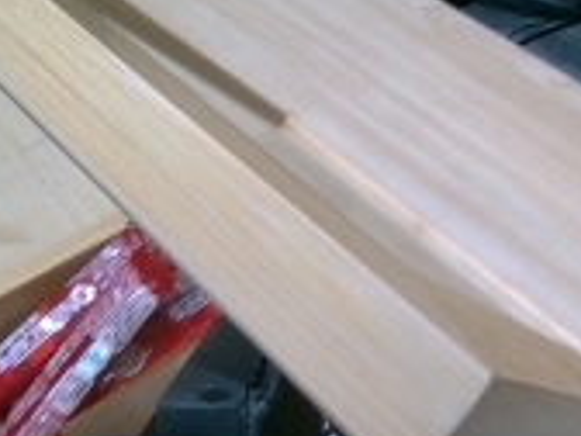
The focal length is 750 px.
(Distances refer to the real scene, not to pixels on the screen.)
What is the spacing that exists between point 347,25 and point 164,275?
31.8 centimetres

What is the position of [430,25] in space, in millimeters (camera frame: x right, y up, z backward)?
(104, 142, -555)

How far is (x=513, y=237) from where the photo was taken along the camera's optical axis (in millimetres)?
408

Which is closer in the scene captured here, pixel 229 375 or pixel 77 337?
pixel 229 375

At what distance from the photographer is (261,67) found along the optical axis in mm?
530

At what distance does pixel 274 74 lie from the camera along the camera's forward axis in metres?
0.523

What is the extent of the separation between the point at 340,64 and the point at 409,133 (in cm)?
8.4

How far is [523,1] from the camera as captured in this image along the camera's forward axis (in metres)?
1.683

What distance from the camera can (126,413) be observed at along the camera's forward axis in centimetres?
28.3

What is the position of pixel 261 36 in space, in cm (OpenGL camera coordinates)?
(-1.8, 12.8, -55.5)

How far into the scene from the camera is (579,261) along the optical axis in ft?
1.286

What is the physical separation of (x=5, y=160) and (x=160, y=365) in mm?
244

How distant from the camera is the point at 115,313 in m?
0.299

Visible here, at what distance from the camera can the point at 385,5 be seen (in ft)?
1.892

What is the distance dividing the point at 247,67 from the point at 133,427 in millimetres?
302

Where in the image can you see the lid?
(281, 233)

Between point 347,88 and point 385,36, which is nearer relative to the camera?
point 347,88

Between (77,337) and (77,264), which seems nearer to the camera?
(77,337)
